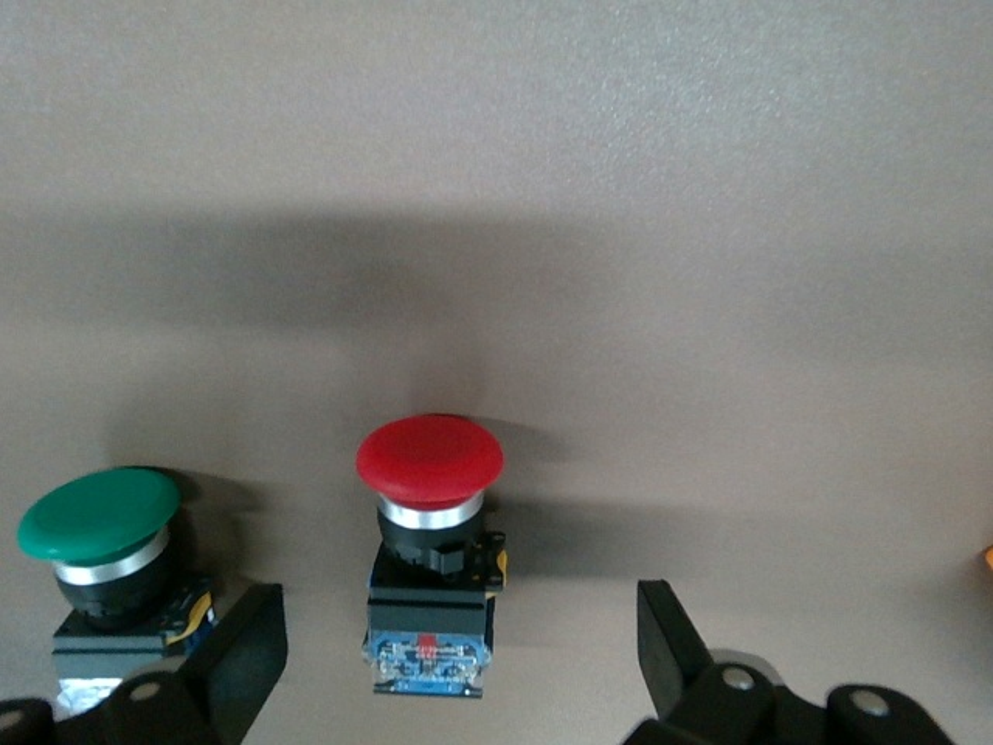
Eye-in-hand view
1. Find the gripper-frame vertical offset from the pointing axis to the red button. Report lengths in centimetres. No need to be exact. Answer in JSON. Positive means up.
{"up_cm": 4}
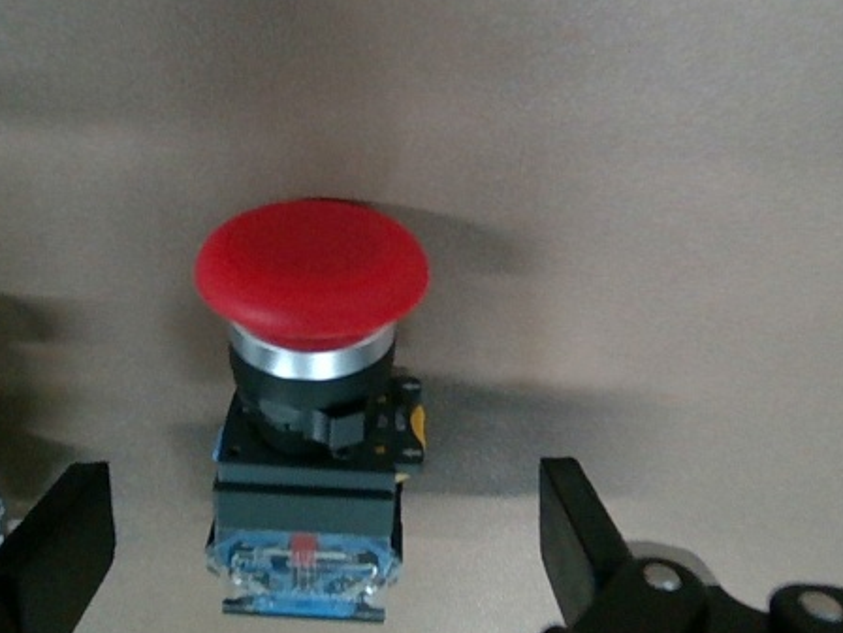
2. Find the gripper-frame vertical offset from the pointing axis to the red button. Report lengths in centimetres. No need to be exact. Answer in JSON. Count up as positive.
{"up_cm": 5}
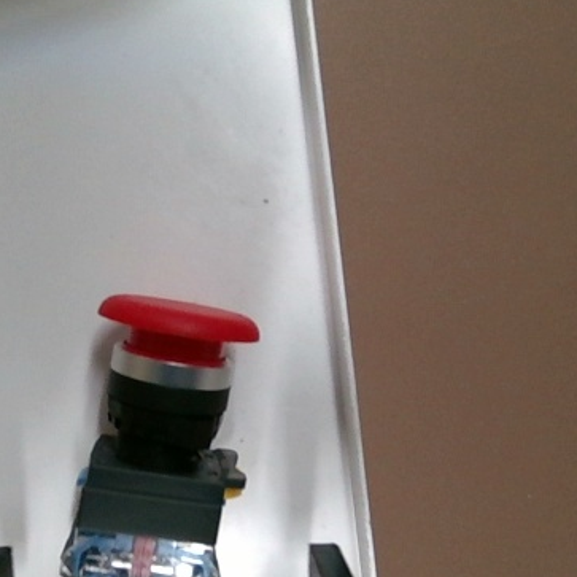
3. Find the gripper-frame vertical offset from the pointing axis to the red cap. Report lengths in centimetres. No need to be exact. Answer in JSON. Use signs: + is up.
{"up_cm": 6}
